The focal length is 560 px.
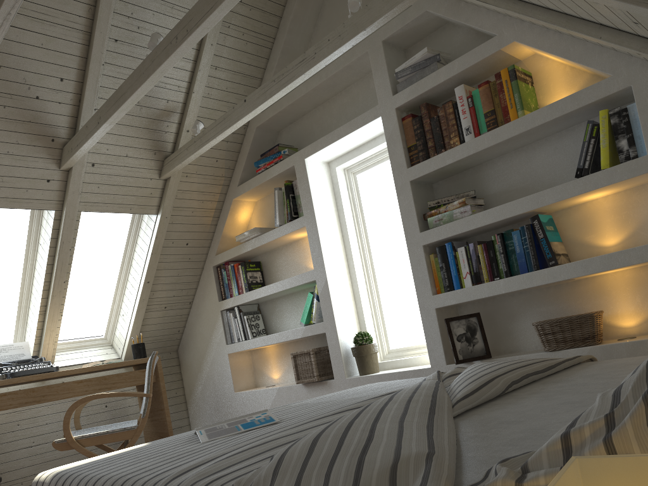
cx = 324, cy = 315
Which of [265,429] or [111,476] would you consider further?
[265,429]

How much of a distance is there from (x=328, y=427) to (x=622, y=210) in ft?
6.32

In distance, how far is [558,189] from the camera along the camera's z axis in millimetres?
2285

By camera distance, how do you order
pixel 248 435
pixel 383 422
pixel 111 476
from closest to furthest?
1. pixel 383 422
2. pixel 111 476
3. pixel 248 435

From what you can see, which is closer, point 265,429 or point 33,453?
point 265,429

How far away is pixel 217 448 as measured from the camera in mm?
1263

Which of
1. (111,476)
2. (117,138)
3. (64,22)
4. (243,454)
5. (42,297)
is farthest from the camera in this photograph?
(42,297)

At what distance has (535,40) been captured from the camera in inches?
90.6

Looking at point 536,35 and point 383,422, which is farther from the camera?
point 536,35

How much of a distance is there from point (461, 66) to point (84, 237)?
2573mm

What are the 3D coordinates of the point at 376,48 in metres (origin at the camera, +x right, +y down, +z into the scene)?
(0.27, -1.38, 2.87)

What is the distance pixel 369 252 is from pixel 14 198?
2.01 meters

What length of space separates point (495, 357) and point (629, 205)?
2.81 feet

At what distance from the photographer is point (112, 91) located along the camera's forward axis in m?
2.98

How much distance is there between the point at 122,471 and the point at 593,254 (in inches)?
81.8

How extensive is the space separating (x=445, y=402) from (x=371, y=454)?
433mm

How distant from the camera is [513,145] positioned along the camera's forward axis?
2.53 m

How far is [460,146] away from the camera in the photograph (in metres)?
2.58

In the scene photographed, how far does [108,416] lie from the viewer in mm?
4065

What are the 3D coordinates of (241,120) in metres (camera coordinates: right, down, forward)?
(-0.43, -1.00, 2.87)

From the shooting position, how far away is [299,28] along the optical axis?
3.37 meters

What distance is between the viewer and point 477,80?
268 cm

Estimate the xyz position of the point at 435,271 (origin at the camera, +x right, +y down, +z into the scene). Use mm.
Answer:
(558, -221, 2780)
